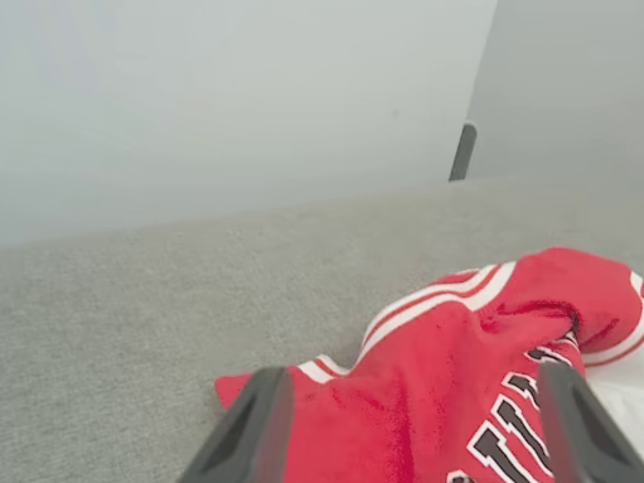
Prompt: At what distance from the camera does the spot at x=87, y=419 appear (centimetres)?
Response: about 30.4 centimetres

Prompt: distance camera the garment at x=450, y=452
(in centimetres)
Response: about 22.2 centimetres

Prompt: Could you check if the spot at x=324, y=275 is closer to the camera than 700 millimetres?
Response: yes

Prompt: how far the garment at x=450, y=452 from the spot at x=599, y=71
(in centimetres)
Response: about 78.4 centimetres

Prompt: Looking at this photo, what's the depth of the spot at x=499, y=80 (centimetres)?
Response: about 79.4 centimetres

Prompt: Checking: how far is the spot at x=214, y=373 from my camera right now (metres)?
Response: about 0.326 metres

